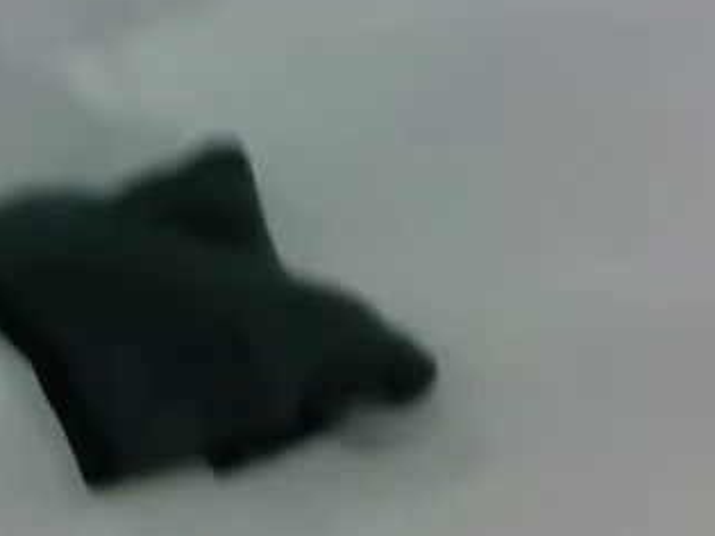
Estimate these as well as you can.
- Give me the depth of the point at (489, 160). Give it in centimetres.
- 44.4 centimetres
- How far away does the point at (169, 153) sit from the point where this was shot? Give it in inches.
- 17.1 inches
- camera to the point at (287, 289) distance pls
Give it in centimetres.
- 34.3 centimetres
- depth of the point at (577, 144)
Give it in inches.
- 17.9 inches
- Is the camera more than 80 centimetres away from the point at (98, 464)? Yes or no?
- no
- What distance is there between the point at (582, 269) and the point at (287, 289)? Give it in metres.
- 0.107 metres
